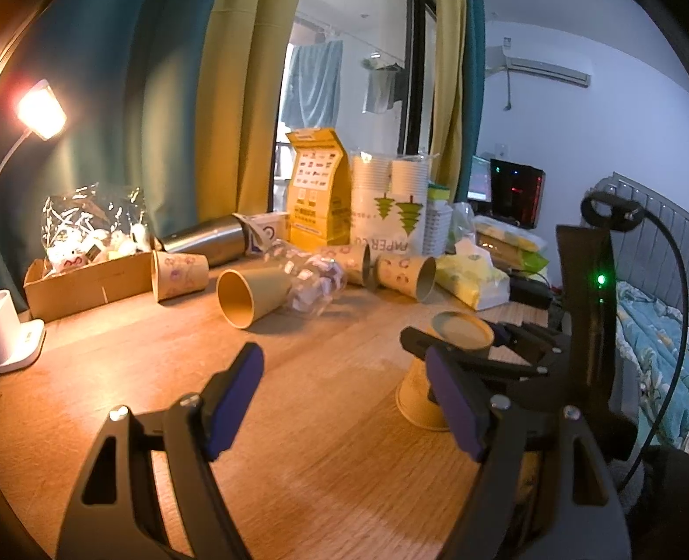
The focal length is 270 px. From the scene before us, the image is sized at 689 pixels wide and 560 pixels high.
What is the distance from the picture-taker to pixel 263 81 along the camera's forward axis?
15.63 inches

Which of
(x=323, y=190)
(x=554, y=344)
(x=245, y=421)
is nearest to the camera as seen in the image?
(x=554, y=344)

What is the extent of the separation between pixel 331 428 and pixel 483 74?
5.858 ft

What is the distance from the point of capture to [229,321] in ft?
1.000

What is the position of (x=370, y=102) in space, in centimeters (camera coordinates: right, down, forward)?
(21.4, -142.1, 180.4)

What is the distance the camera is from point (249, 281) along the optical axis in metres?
0.280

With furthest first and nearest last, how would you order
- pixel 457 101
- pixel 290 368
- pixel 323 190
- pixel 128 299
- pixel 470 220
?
pixel 457 101 → pixel 470 220 → pixel 323 190 → pixel 128 299 → pixel 290 368

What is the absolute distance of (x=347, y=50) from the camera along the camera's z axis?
1232 millimetres

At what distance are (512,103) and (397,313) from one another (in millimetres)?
2345

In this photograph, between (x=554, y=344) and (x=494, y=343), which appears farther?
(x=494, y=343)

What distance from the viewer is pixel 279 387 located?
0.223m

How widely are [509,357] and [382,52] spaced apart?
7.202 ft

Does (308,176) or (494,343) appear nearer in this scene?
(494,343)

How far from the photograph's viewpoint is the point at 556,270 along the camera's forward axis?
1690mm

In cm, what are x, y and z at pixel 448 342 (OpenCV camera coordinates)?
(7.1, 4.3, 17.0)

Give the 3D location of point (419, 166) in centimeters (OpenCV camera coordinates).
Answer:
(13.4, -20.4, 43.8)

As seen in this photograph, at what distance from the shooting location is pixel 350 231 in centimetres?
52.1

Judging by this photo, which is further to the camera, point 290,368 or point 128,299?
point 128,299

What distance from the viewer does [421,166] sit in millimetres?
439

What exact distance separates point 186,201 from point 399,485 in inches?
19.78

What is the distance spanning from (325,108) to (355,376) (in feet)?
5.147

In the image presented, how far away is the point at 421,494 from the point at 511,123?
2453 millimetres

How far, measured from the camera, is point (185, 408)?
0.069 metres
